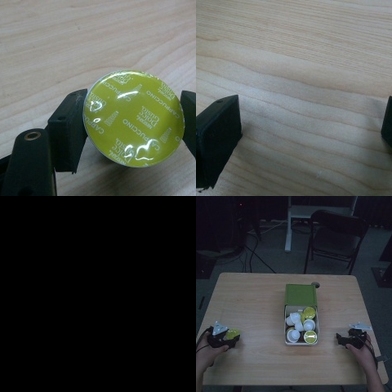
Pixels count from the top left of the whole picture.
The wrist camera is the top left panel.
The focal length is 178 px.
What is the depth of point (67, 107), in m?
0.08
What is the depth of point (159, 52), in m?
0.17
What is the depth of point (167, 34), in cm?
18.3
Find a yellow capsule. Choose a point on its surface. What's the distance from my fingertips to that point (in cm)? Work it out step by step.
Where the fingertips would meet: pixel (133, 108), depth ≈ 11.2 cm
Yellow capsule: pixel (133, 117), depth ≈ 7.9 cm
Ahead = object depth − fingertip depth = 7.9 − 11.2 = -3.3 cm
Right of the fingertips ≈ -0.3 cm
Down from the fingertips ≈ 0.2 cm
Total distance = √(ahead² + right² + down²) = √((-3.3)² + (-0.3)² + 0.2²) = 3.3 cm
